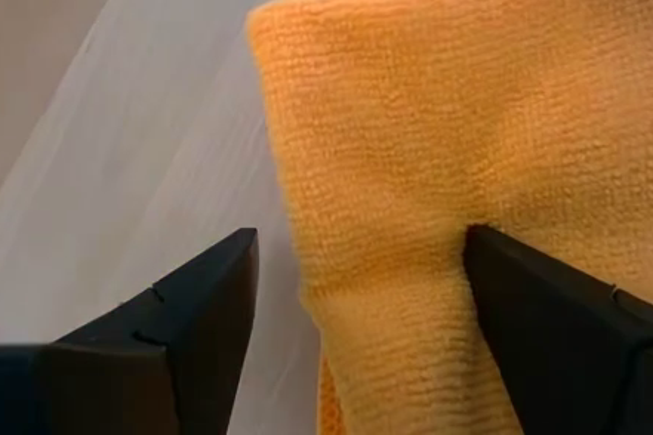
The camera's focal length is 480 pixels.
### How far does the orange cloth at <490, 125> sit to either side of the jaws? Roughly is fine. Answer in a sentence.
The sideways correction needed to align the end effector with the orange cloth at <490, 125> is 1 in right.

